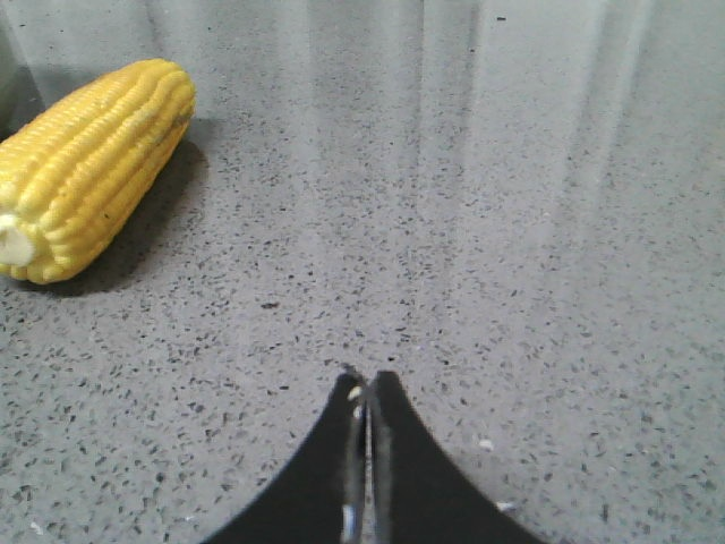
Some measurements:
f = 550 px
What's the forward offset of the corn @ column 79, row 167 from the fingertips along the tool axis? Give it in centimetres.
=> 10.1 cm from the fingertips.
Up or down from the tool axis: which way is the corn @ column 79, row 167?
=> Go up.
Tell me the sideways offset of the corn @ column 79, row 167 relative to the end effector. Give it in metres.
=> Maybe 0.101 m left.
